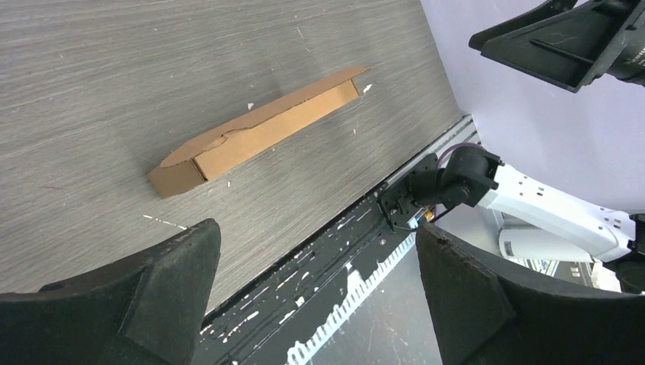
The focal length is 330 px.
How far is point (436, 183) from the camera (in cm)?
54.9
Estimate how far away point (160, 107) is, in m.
0.354
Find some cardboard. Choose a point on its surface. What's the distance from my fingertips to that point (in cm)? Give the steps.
Where the fingertips would meet: pixel (316, 224), depth ~ 14.9 cm
Cardboard: pixel (218, 150), depth ~ 25.0 cm
Forward = object depth - fingertip depth = 25.0 - 14.9 = 10.1 cm
Right of the fingertips ~ -7.7 cm
Down from the fingertips ~ -4.4 cm
Distance = sqrt(forward**2 + right**2 + down**2) = sqrt(10.1**2 + (-7.7)**2 + (-4.4)**2) = 13.4 cm
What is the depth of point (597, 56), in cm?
25.4
